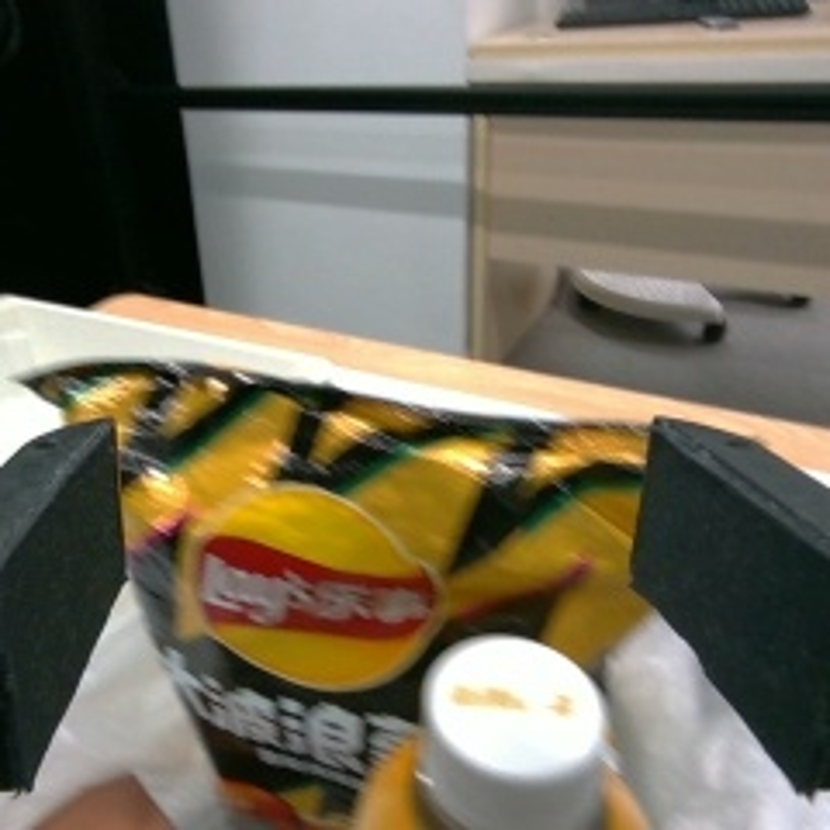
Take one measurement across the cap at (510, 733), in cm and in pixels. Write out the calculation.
Actual span ≈ 3.0 cm
Endpoints: (423, 733), (606, 733)
Span in the image = 606 - 423 = 183 px
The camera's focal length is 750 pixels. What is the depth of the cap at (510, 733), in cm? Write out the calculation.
Distance = focal length · actual span / span in the image = 750 · 3.0 / 183 = 12.3 cm
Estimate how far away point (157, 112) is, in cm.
152.8
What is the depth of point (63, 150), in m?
1.665
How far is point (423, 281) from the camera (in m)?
1.672
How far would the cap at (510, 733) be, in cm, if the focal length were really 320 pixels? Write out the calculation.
Distance = focal length · actual span / span in the image = 320 · 3.0 / 183 = 5.2 cm
